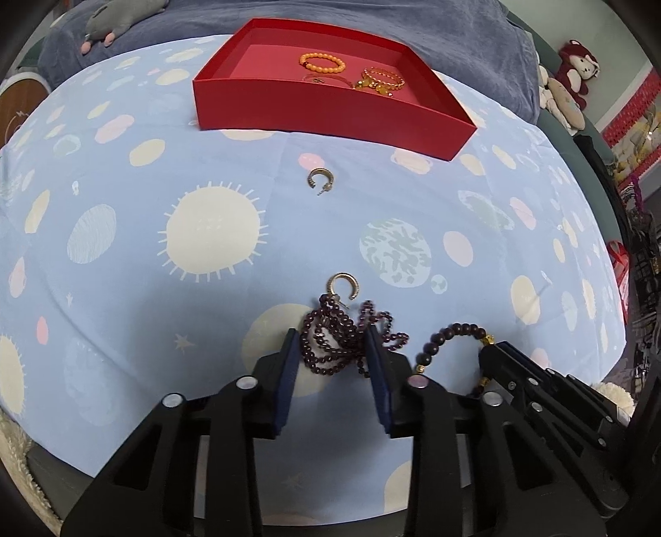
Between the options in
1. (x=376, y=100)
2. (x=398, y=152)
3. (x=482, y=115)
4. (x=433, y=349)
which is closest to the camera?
(x=433, y=349)

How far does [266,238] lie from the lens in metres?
0.14

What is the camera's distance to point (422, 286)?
0.15 meters

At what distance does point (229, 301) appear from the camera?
126 millimetres

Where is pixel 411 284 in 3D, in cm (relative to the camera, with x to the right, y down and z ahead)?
(5.0, 1.0, 15.4)

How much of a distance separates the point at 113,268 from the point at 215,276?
0.07 metres

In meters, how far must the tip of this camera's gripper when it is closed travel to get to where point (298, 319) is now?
0.02

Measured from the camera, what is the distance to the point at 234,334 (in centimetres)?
12.0

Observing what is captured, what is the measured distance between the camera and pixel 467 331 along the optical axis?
14.7 cm

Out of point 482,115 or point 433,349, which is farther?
point 482,115

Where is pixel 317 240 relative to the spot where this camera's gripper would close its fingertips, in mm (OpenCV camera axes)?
(-8, -52, 21)

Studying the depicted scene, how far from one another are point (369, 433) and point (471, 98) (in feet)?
1.73

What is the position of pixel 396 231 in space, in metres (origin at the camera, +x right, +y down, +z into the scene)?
(0.044, -0.025, 0.167)

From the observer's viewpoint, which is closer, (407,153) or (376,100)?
(376,100)

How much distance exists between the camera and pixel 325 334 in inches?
5.10

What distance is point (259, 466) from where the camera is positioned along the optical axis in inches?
3.73

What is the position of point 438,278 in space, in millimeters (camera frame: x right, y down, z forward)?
(72, 7, 161)

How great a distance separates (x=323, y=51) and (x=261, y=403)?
423mm

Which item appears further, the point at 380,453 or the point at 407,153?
the point at 407,153

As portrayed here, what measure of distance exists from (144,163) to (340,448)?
0.23m

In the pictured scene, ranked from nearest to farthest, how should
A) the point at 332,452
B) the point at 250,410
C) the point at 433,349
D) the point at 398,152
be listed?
1. the point at 250,410
2. the point at 332,452
3. the point at 433,349
4. the point at 398,152

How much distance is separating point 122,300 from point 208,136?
13.9 centimetres

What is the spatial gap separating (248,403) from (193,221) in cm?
11.5

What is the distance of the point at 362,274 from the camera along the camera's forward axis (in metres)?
0.15

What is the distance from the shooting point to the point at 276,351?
122 millimetres

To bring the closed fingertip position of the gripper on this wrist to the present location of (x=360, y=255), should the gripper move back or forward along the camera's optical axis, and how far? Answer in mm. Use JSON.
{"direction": "forward", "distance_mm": 24}

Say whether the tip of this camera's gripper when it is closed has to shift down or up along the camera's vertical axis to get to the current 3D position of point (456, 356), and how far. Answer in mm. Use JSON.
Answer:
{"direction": "down", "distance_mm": 21}
